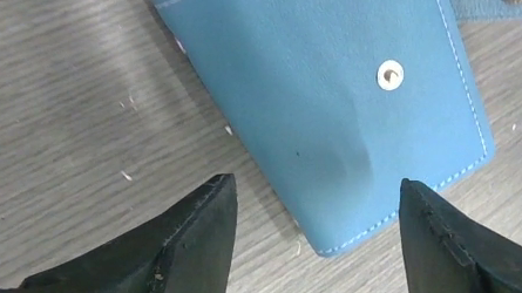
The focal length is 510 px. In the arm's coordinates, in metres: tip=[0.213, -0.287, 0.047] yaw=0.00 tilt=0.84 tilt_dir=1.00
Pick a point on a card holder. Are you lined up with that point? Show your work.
Card holder: at (309, 15)
Spot straight below the gripper: (288, 176)
Offset right in the image ≈ 0.002 m
Offset up in the image ≈ 0.050 m
Image right, in the arm's axes = (cos(yaw), sin(yaw)) = (cos(0.00), sin(0.00)) = (1.000, 0.000)
Image up, in the arm's axes = (-sin(yaw), cos(yaw)) = (0.000, 1.000)
Move = offset right × image right + offset up × image up = 0.002 × (1.000, 0.000) + 0.050 × (0.000, 1.000) = (0.002, 0.050) m
New position = tip + move = (0.213, -0.287) + (0.002, 0.050) = (0.215, -0.237) m
Length of the move = √(0.002² + 0.050²) = 0.050 m
Lined up (within 0.02 m)? 0.050 ≥ 0.02, so no
